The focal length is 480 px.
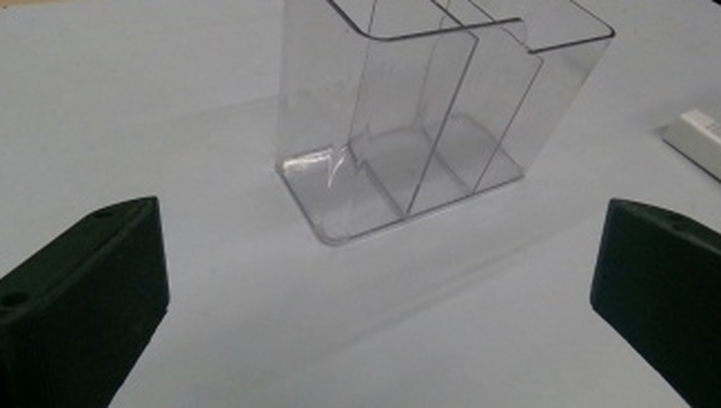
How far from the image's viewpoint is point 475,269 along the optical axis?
220mm

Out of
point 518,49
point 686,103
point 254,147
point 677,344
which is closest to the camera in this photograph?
point 677,344

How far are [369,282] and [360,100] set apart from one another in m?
0.082

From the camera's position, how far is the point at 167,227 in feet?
0.669

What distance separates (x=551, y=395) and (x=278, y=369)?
0.346ft

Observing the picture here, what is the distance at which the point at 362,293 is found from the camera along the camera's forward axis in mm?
200

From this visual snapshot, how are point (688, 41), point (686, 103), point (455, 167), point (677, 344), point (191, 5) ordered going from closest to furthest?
point (677, 344), point (455, 167), point (191, 5), point (686, 103), point (688, 41)

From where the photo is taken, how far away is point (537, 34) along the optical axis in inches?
9.13

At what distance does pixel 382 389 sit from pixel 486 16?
17.4 cm

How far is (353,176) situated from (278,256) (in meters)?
0.050

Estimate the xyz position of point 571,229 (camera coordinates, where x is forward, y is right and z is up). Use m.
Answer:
(0.248, 0.107, -0.013)

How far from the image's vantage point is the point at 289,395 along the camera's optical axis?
0.549ft

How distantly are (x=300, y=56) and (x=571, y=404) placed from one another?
16.8cm

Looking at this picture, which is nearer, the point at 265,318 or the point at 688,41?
the point at 265,318

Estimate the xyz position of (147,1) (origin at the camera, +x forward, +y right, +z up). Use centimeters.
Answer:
(31.5, -14.0, 13.4)

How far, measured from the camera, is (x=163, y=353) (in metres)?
0.169

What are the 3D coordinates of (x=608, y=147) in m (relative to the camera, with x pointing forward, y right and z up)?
(0.301, 0.153, 0.035)

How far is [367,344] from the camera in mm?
186

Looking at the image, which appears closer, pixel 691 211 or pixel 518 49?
pixel 518 49

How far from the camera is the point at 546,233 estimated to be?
24.3 cm

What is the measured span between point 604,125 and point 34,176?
32.3 centimetres

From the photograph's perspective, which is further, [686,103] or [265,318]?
[686,103]

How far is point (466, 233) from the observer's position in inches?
9.19
